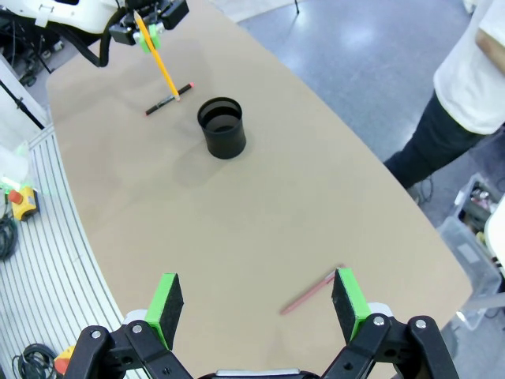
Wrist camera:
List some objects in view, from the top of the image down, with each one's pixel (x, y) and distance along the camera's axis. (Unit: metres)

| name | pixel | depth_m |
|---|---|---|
| black cup | [219, 118] | 0.543 |
| pink pen | [329, 278] | 0.482 |
| clear plastic bin | [485, 279] | 1.254 |

